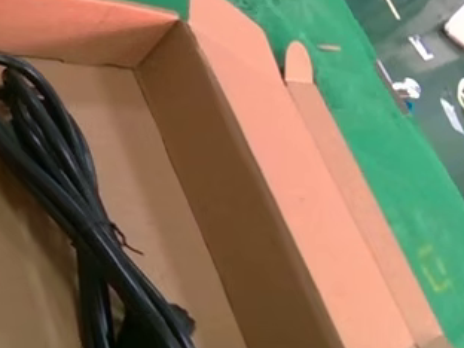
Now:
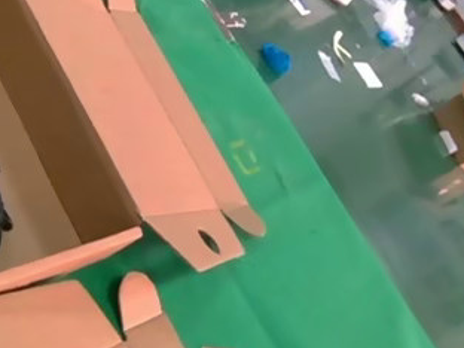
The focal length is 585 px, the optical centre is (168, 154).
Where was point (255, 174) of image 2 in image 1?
[445, 290]
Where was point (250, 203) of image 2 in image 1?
[445, 331]
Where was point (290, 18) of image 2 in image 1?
[408, 61]
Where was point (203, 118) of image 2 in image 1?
[387, 217]
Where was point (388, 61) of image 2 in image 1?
out of view
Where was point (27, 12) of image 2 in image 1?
[222, 102]
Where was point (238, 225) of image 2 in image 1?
out of view
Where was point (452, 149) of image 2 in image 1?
out of view
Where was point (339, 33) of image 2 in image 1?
out of view
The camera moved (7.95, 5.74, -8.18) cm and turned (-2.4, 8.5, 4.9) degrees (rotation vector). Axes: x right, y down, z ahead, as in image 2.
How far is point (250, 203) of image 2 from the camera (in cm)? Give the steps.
Same point in image 1: (445, 331)
Lens distortion: small
Without the rotation = (445, 331) rotated by (2.4, -8.5, -4.9) degrees = (355, 276)
Disparity in x = 355 − 250 = 105 px
Pixels from centre = 355 − 168 = 187 px
Depth = (focal length × move right − pixels from centre × move ahead) ÷ disparity = (585 × 7.95 − 187 × (-8.18)) ÷ 105 = (4650.75 − (-1529.66)) ÷ 105 = 6180.41 ÷ 105 = 58.9 cm
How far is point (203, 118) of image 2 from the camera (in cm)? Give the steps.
Same point in image 1: (387, 217)
Lens distortion: small
Without the rotation = (387, 217) rotated by (2.4, -8.5, -4.9) degrees = (295, 176)
Disparity in x = 295 − 203 = 92 px
Pixels from centre = 295 − 168 = 127 px
Depth = (focal length × move right − pixels from centre × move ahead) ÷ disparity = (585 × 7.95 − 127 × (-8.18)) ÷ 92 = (4650.75 − (-1038.86)) ÷ 92 = 5689.61 ÷ 92 = 61.8 cm
